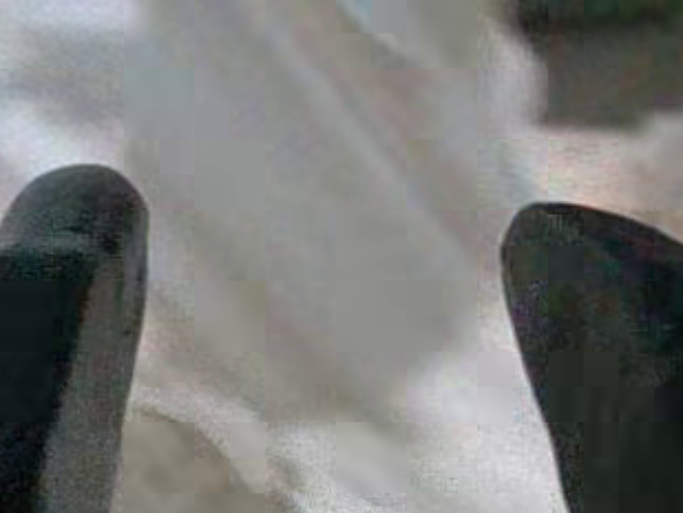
From the lens, pixel (591, 421) is about 0.083 m away.
From the lens, pixel (555, 368) is about 0.092 m away.
From the lens, pixel (204, 496) is about 0.885 m away.
From the lens, pixel (32, 222) is about 0.081 m away.
From the lens, pixel (602, 109) is about 0.953 m away.
From the lens, pixel (675, 332) is about 0.071 m away.
